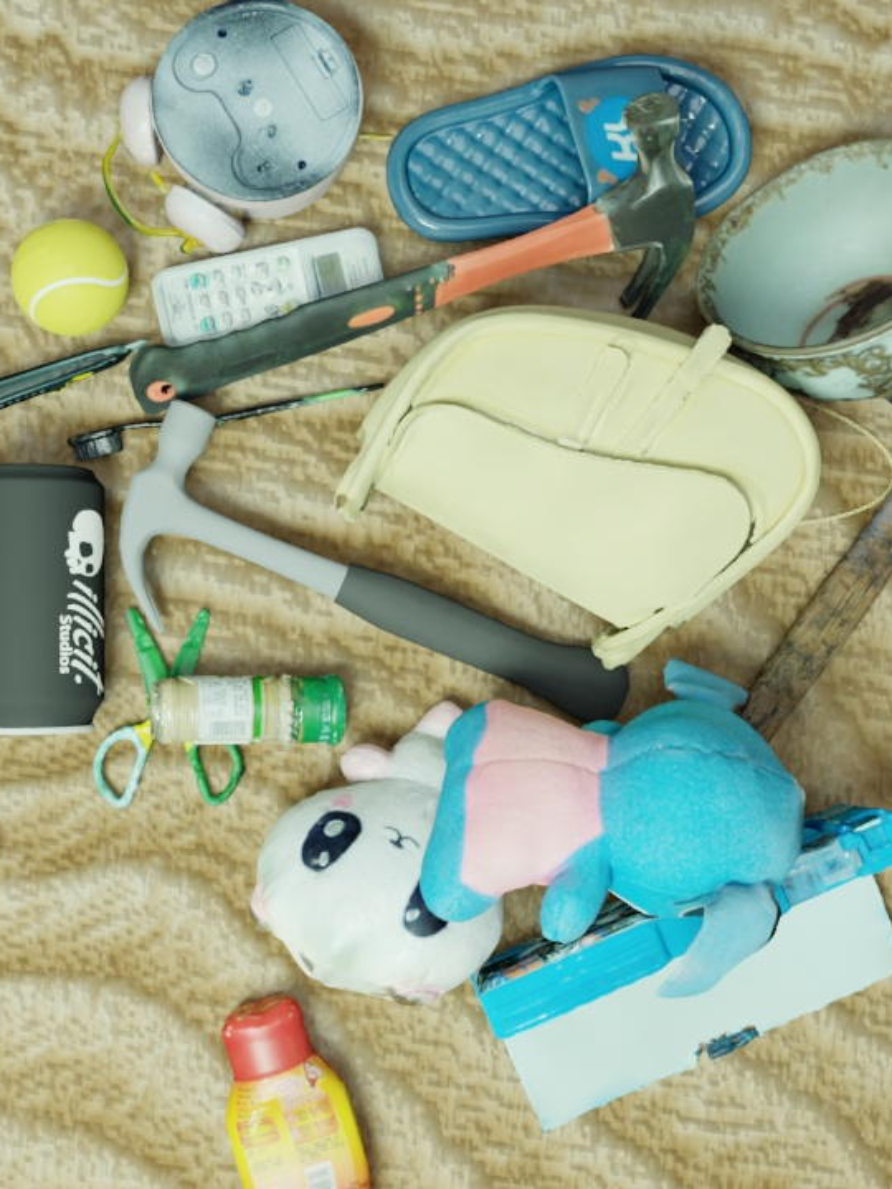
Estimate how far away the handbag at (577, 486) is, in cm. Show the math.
Endpoints: (418, 352), (766, 557)
Physical size ≈ 22.1 cm
Size in the image = √((766 - 418)² + (557 - 352)²) = 404 px
Focal length ≈ 1520 px
Depth = focal length · physical size / size in the image = 1520 · 22.1 / 404 = 83.1 cm
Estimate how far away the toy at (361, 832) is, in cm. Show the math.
Endpoints: (435, 705), (435, 1001)
Physical size ≈ 16.6 cm
Size in the image = 1001 - 705 = 296 px
Depth = focal length · physical size / size in the image = 1520 · 16.6 / 296 = 85.2 cm
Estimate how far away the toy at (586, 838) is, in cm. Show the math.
Endpoints: (426, 845), (801, 845)
Physical size ≈ 19.6 cm
Size in the image = 801 - 426 = 375 px
Depth = focal length · physical size / size in the image = 1520 · 19.6 / 375 = 79.4 cm
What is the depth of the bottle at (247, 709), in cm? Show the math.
Endpoints: (148, 709), (346, 709)
Physical size ≈ 11.2 cm
Size in the image = 346 - 148 = 198 px
Depth = focal length · physical size / size in the image = 1520 · 11.2 / 198 = 86.0 cm
